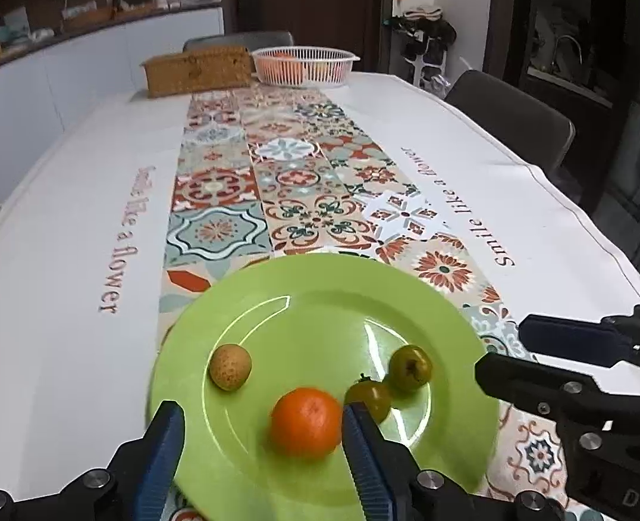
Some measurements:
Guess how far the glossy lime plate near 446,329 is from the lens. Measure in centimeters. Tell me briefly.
Around 24.9 cm.
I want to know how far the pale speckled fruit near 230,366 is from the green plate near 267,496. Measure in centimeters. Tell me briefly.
About 7.9 cm apart.
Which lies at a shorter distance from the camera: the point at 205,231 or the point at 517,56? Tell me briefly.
The nearer one is the point at 205,231.
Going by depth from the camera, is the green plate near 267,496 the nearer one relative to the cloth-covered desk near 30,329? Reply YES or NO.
YES
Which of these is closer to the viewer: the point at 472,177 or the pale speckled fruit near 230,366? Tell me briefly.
The pale speckled fruit near 230,366 is in front.
